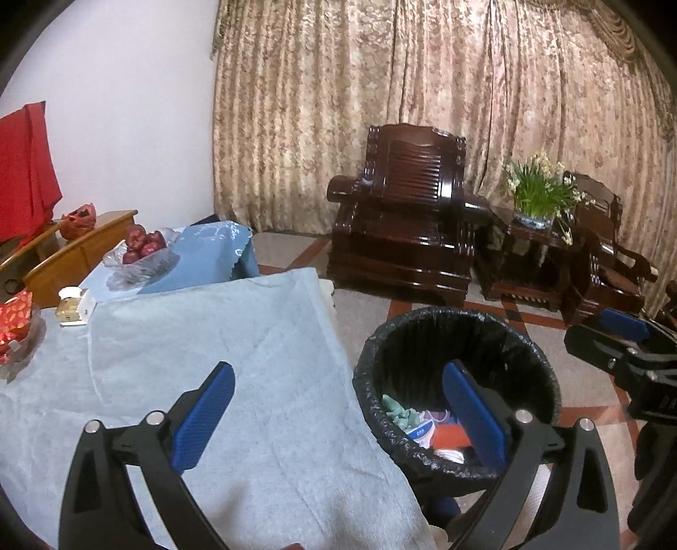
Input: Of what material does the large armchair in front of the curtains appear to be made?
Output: The armchair appears to be made of dark, polished wood.
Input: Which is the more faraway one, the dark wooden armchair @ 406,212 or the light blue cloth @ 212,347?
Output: The dark wooden armchair sits farther back.
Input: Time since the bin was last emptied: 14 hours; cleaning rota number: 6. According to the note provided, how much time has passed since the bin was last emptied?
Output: According to the note, 14 hours have passed since the bin was last emptied.
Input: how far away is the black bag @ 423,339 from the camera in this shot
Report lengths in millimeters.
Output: I'd say 463 mm.
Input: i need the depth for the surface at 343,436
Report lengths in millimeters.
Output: 276 mm from the camera.
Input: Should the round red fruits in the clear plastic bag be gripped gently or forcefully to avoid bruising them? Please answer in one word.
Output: Gently
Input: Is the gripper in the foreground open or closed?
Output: The gripper is open.
